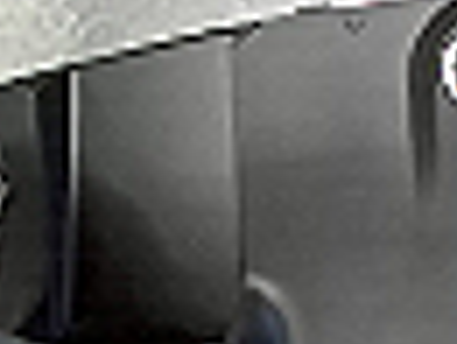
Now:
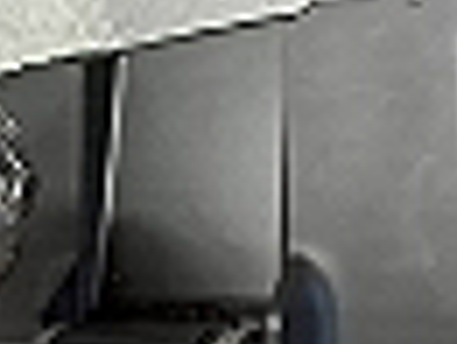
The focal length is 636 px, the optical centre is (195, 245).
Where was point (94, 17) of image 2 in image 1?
[59, 7]
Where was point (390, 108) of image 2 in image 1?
[334, 138]
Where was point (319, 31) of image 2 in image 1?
[262, 54]
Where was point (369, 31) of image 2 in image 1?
[309, 57]
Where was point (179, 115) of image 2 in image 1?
[136, 134]
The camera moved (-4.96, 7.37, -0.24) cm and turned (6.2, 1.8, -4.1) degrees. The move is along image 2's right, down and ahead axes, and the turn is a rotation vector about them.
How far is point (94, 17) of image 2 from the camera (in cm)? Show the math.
In image 1: (59, 7)
Lens distortion: small
Without the rotation = (59, 7) rotated by (-6.2, -1.8, 4.1) degrees = (58, 72)
Disparity in y = 72 − 17 = 55 px
Pixels from centre = 72 − 245 = -173 px
Depth = (focal length × move down − pixels from centre × move ahead) / disparity = (636 × 7.37 − (-173) × (-0.24)) / 55 = (4687.32 − 41.52) / 55 = 4645.8 / 55 = 84.5 cm
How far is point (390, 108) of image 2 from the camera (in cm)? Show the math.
In image 1: (334, 138)
Lens distortion: small
Without the rotation = (334, 138) rotated by (-6.2, -1.8, 4.1) degrees = (316, 217)
Disparity in y = 217 − 108 = 109 px
Pixels from centre = 217 − 245 = -28 px
Depth = (focal length × move down − pixels from centre × move ahead) / disparity = (636 × 7.37 − (-28) × (-0.24)) / 109 = (4687.32 − 6.72) / 109 = 4680.6 / 109 = 42.9 cm
